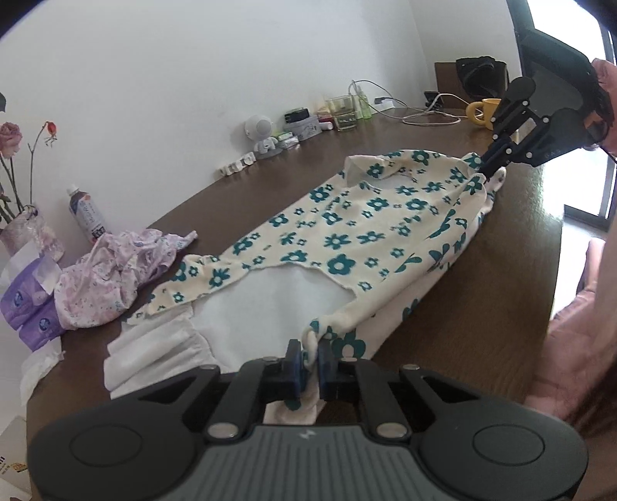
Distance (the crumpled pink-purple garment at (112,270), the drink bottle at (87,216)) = 24.9 cm.
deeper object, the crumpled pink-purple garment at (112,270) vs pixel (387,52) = Pixel (387,52).
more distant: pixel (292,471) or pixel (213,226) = Pixel (213,226).
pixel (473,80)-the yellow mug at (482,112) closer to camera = The yellow mug at (482,112).
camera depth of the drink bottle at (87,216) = 50.1 cm.
